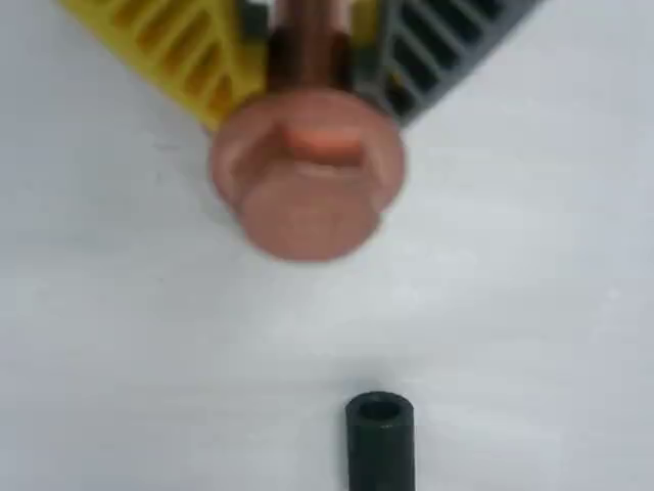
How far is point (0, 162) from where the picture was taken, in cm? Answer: 16.8 cm, roughly.
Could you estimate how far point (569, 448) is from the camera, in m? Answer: 0.190 m or so.
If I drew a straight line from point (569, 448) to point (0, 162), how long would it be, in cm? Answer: 24.7 cm or so.
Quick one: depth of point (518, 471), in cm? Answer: Around 19.0 cm.
